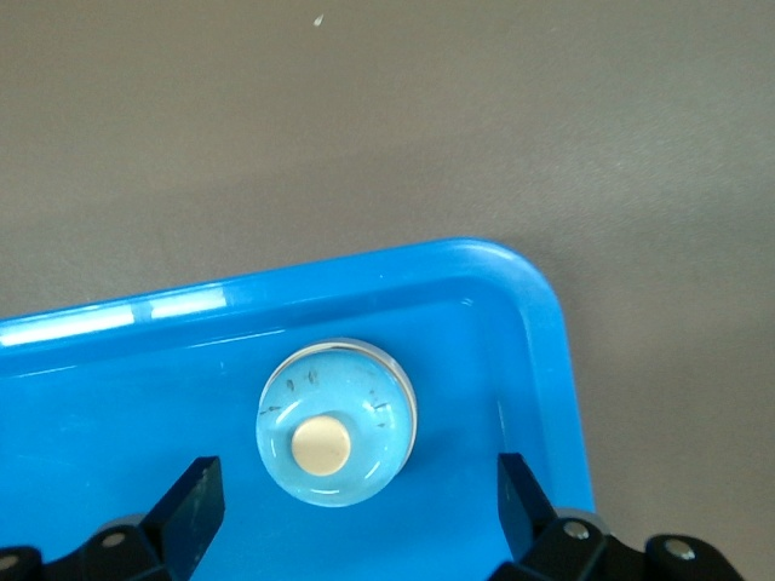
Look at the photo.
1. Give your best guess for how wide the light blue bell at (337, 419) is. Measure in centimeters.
5.8 cm
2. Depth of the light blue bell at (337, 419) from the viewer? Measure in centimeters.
15.8 cm
